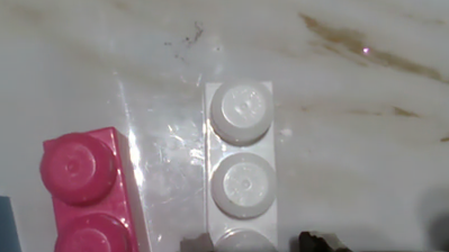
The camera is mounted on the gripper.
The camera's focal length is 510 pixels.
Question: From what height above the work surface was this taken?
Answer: 245 millimetres.

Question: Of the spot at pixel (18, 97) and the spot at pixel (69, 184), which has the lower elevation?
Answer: The spot at pixel (18, 97).

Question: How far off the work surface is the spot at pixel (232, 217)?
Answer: 24 millimetres.

